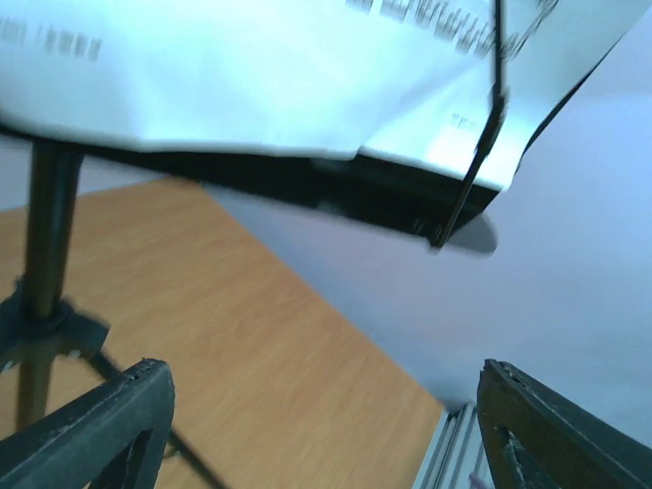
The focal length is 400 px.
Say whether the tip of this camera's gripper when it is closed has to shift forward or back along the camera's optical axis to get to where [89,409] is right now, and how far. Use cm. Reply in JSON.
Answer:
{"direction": "back", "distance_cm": 2.5}

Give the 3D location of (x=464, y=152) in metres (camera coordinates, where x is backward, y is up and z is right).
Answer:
(-0.160, 0.036, 0.057)

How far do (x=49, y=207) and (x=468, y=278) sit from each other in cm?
61.1

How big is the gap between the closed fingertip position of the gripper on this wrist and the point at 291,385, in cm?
52.8

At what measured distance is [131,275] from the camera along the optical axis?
605mm

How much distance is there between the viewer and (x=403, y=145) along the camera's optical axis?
0.150m

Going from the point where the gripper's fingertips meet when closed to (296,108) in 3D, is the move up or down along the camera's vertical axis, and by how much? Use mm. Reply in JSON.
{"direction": "up", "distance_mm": 74}

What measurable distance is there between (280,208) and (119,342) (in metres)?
0.395

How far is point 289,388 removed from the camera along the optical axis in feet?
1.918

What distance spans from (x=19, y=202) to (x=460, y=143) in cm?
67.7

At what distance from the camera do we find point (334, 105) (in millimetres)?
127

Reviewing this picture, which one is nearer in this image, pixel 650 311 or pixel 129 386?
pixel 129 386

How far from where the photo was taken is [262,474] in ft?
1.567

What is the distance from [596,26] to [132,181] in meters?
0.772

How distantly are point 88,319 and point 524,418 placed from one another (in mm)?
246

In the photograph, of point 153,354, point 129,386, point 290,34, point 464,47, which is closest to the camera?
point 129,386

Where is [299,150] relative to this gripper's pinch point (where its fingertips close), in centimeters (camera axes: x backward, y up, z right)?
(-3.4, 6.3, -0.8)

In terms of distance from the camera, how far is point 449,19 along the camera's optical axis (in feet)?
0.432

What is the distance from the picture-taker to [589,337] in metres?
0.595

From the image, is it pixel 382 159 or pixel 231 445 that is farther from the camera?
pixel 231 445

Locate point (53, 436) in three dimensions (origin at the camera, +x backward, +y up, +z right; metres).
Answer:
(-0.062, -0.031, -0.042)

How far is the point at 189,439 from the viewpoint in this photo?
1.540 ft

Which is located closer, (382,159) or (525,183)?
(382,159)

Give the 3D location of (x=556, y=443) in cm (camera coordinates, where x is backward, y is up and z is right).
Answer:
(-6.3, -3.2, 3.7)

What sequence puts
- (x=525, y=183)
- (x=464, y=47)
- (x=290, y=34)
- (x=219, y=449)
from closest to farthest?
(x=290, y=34), (x=464, y=47), (x=219, y=449), (x=525, y=183)

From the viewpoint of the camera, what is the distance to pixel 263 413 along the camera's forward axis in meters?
0.536

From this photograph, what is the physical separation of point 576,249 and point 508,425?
22.94 inches
